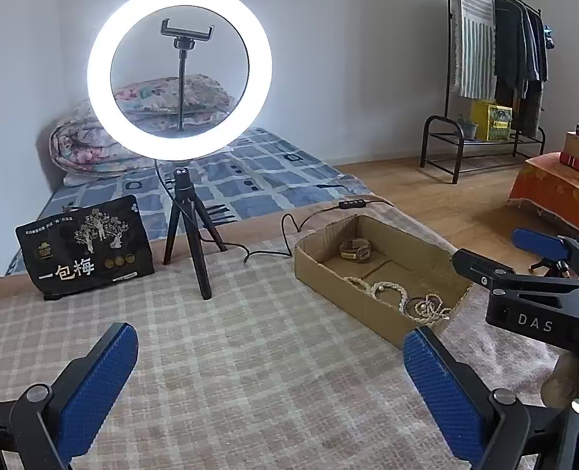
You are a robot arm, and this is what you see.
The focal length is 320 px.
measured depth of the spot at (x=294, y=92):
169 cm
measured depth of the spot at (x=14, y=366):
31 cm
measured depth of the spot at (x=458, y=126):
166 cm
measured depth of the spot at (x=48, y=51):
92 cm
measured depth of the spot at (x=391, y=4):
160 cm
